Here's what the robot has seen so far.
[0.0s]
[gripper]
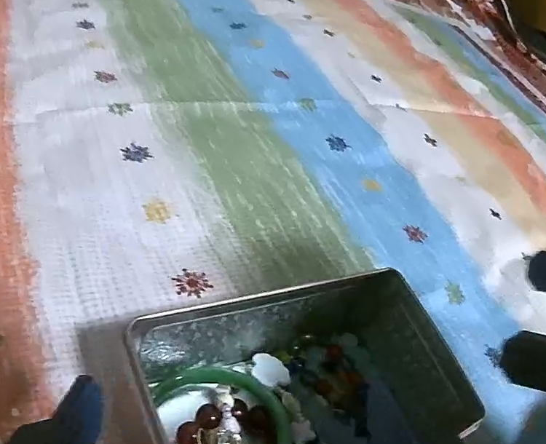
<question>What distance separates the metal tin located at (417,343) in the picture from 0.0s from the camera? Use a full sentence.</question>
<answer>The metal tin located at (417,343) in the picture from 0.0s has a depth from the camera of 8.3in.</answer>
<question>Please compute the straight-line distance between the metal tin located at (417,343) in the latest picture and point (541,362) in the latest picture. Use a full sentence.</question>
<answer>The real-world distance between the metal tin located at (417,343) in the latest picture and point (541,362) in the latest picture is approximately 4.0in.</answer>
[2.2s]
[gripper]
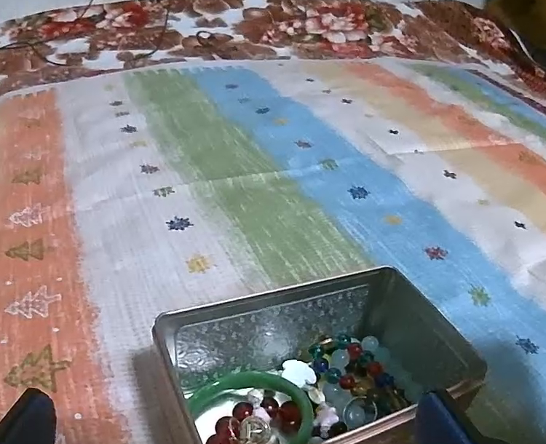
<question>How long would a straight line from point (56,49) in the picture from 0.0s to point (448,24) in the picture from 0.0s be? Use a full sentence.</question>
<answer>A string stretched from point (56,49) in the picture from 0.0s to point (448,24) in the picture from 0.0s would measure 38.0in.</answer>
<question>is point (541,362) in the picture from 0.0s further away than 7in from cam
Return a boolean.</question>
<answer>False</answer>
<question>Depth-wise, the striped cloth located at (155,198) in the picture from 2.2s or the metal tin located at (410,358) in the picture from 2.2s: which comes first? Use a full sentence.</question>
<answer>Between the striped cloth located at (155,198) in the picture from 2.2s and the metal tin located at (410,358) in the picture from 2.2s, the one closer to the camera is the metal tin.</answer>
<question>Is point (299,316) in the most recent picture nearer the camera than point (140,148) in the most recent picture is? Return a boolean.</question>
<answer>True</answer>
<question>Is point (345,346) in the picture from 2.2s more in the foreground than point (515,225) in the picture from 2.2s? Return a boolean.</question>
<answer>True</answer>
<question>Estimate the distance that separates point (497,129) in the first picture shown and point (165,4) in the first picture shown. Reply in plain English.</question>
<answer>Straight-line distance, point (497,129) in the first picture shown to point (165,4) in the first picture shown: 19.7in.</answer>
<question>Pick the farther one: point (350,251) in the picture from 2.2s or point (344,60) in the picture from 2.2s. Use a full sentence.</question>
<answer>Of point (350,251) in the picture from 2.2s and point (344,60) in the picture from 2.2s, the more remote from the camera is point (344,60) in the picture from 2.2s.</answer>
